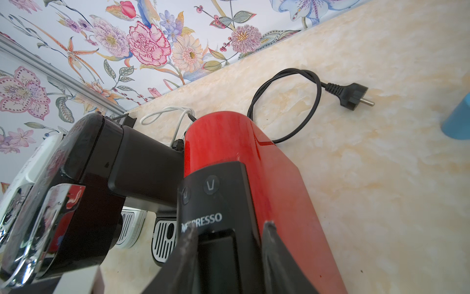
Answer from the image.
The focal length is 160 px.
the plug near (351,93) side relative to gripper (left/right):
right
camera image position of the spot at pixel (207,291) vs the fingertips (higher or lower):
lower
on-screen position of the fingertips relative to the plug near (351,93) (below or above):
below
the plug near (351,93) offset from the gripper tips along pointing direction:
19.7 cm
